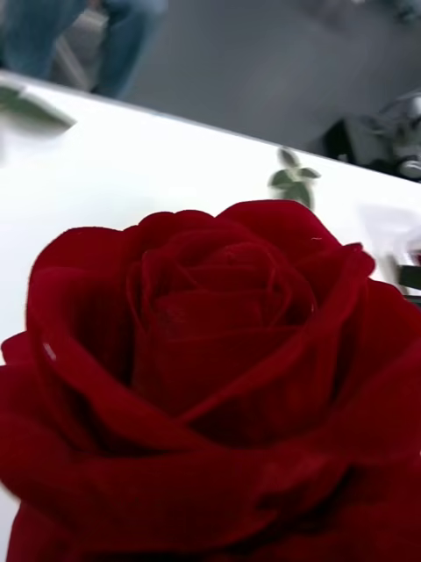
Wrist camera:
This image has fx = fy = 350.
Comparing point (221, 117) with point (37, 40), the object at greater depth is point (221, 117).
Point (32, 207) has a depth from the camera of 356 millimeters.
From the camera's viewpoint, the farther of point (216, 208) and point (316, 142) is point (316, 142).
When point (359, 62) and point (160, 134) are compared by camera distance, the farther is point (359, 62).
